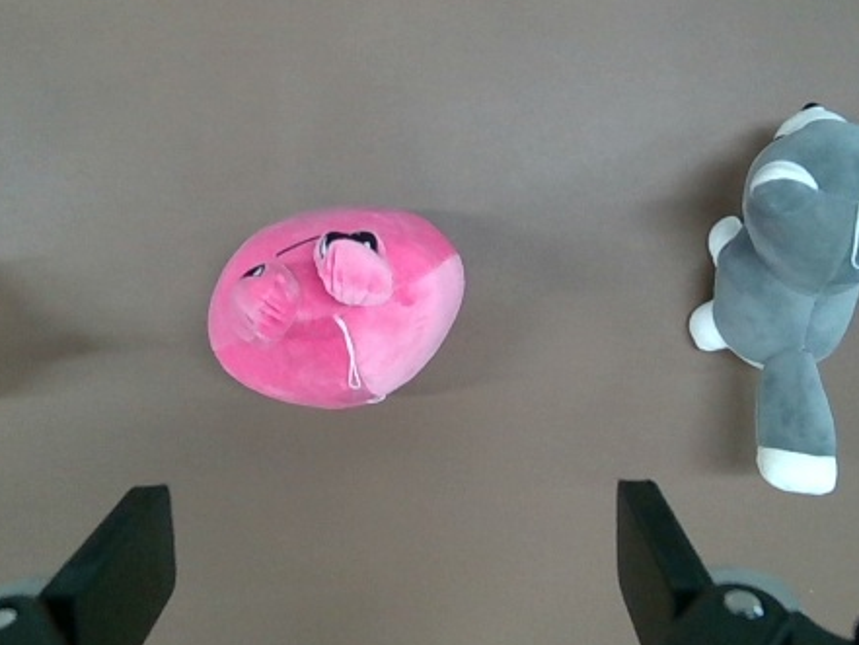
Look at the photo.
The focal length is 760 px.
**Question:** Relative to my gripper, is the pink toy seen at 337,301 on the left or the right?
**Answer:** Left

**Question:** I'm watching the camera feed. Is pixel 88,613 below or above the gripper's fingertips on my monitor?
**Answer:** Below

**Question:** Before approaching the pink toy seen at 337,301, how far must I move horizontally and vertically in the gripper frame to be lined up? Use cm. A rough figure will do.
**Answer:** Left 6 centimetres, down 3 centimetres

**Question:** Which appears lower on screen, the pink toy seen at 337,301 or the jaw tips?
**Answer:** The jaw tips

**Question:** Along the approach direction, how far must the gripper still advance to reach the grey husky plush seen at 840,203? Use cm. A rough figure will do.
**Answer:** 32 centimetres

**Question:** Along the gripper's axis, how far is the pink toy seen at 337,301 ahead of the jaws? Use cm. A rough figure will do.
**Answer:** 32 centimetres

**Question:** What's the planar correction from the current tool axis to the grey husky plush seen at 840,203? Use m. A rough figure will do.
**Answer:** Right 0.27 metres, up 0.03 metres

